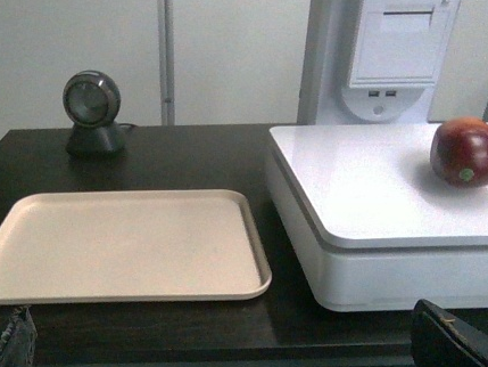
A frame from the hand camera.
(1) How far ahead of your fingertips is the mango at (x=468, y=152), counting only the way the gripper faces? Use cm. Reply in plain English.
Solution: Ignoring sideways offset, the mango at (x=468, y=152) is ahead of the fingertips along the gripper's axis by 30.3 centimetres.
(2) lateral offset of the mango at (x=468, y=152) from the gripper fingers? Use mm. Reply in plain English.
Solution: Taken left-right from the claw, the mango at (x=468, y=152) is located 249 millimetres right.
